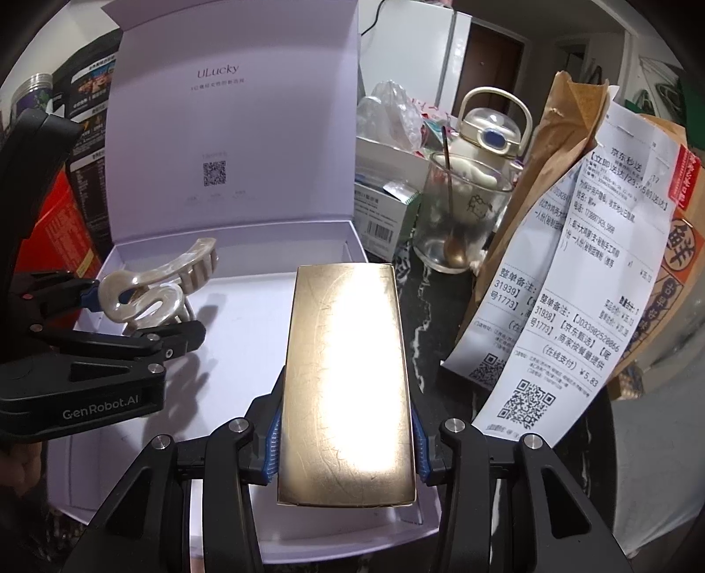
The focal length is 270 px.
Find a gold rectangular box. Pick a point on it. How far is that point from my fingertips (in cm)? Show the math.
Where the fingertips would meet: at (349, 375), depth ≈ 12.9 cm
Gold rectangular box: at (346, 452), depth ≈ 7.9 cm
Forward = object depth - fingertip depth = 7.9 - 12.9 = -5.0 cm
Right of the fingertips ≈ -0.1 cm
Down from the fingertips ≈ 1.3 cm
Straight-line distance = √(forward² + right² + down²) = √((-5.0)² + (-0.1)² + 1.3²) = 5.2 cm
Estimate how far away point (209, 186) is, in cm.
17.8
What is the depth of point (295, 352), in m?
0.100
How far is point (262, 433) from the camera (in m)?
0.077
